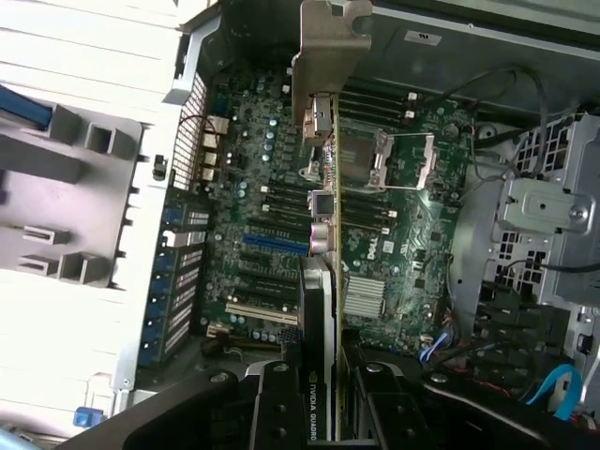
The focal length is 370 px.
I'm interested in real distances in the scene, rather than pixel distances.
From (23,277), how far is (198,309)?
224 millimetres

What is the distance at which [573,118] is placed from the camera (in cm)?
36.9

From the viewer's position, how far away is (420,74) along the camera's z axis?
39.7 cm

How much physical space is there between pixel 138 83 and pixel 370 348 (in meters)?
0.42

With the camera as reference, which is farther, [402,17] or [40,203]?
[40,203]

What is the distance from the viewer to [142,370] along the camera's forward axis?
12.37 inches

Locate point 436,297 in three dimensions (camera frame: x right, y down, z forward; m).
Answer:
(0.164, 0.081, 0.440)

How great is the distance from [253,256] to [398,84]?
0.26 meters

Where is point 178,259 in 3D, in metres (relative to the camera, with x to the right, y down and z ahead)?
(-0.108, 0.026, 0.331)

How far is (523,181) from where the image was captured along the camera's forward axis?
0.36 meters

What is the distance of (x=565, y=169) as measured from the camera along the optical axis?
1.199 feet

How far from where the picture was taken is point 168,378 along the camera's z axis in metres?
0.32

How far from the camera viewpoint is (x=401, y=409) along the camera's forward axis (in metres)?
0.08

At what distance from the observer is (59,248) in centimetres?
44.3

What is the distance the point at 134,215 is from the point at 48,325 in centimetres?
17.4

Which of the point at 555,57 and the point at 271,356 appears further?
the point at 271,356

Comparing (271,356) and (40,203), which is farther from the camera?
(40,203)

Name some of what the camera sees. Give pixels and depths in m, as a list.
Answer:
- gpu [330,48]: 0.117 m
